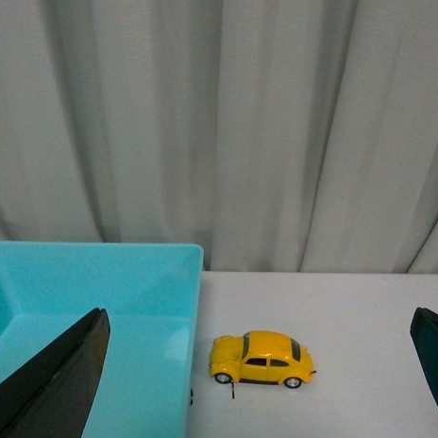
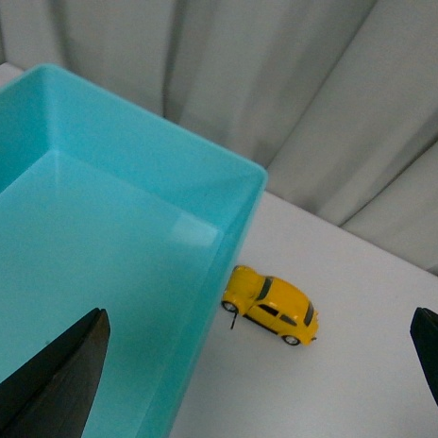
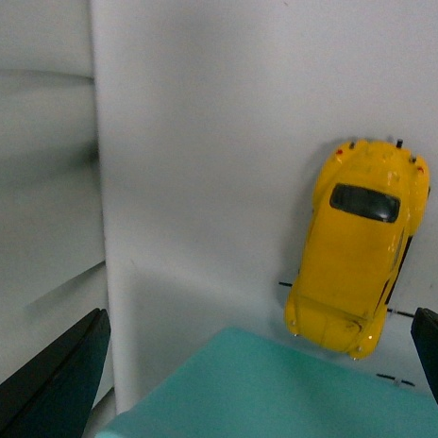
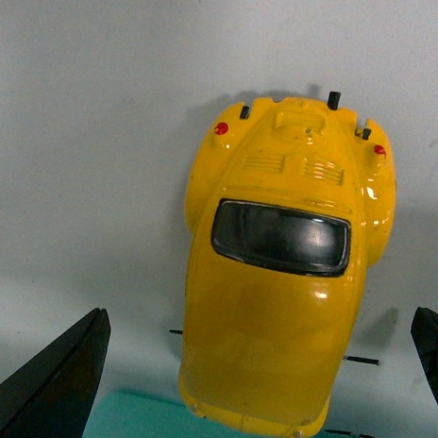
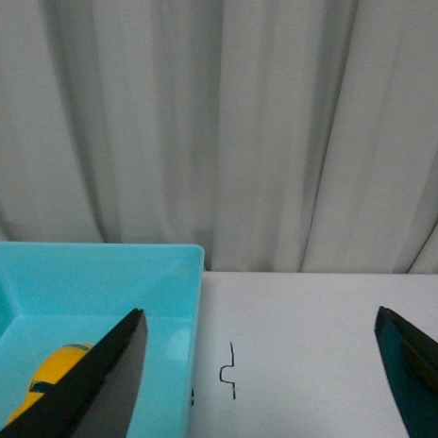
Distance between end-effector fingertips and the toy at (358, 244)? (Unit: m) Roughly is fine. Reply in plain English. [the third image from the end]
My estimate: 0.07 m.

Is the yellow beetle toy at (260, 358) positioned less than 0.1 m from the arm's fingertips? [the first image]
no

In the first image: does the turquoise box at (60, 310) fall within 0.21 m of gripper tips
no

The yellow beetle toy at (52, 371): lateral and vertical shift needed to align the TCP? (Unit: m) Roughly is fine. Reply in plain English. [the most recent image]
You'd go 0.16 m left and 0.21 m down.

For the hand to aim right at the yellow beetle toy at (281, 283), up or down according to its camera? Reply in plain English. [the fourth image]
Needs to go up.

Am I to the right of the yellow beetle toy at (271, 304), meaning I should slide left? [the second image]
no

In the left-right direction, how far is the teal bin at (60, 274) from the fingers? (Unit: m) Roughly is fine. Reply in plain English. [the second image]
0.15 m left, roughly.

